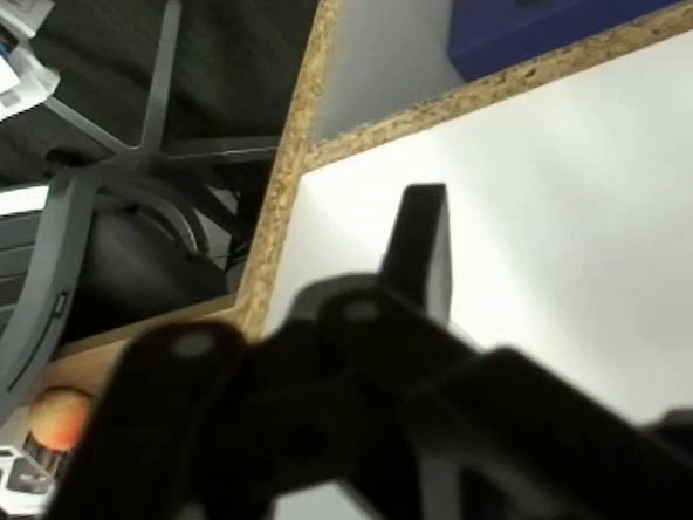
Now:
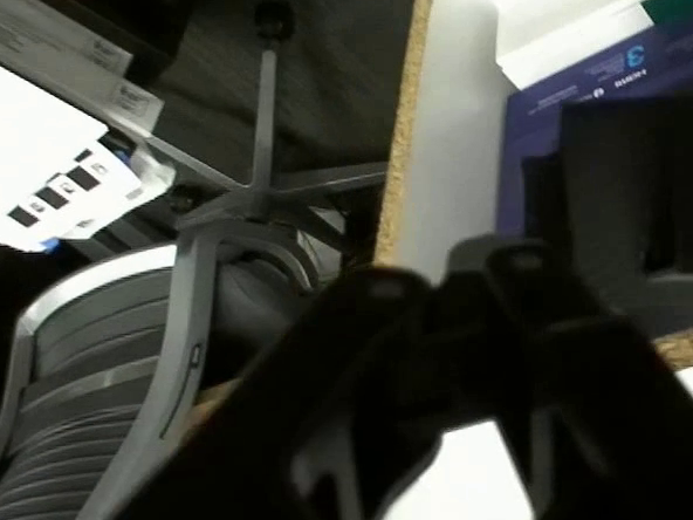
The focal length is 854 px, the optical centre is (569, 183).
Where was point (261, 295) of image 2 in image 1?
[141, 250]
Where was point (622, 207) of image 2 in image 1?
out of view
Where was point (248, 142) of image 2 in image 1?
[140, 103]
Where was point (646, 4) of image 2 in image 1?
out of view
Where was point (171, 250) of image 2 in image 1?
[43, 191]
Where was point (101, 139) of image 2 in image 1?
out of view
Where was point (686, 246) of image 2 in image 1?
out of view
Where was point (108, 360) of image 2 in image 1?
out of view
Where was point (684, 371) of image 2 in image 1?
out of view
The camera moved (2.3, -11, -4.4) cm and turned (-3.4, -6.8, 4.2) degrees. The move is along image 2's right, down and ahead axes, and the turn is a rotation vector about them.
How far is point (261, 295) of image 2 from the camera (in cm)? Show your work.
Match in image 1: (141, 250)
Lens distortion: small
Corrected for the turn = (141, 250) rotated by (3.4, 6.8, -4.2) degrees = (266, 223)
Parallax in y = 223 - 295 = -72 px
Pixels from centre = 223 - 183 = 40 px
Depth = (focal length * move down - pixels from centre * move ahead) / parallax = (854 * (-11) - 40 * (-4.4)) / (-72) = (-9394 - (-176)) / (-72) = -9218 / (-72) = 128.0 cm
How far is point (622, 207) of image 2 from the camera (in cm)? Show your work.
Match in image 1: out of view, so can't triangulate
Estimated depth ≈ 16.7 cm
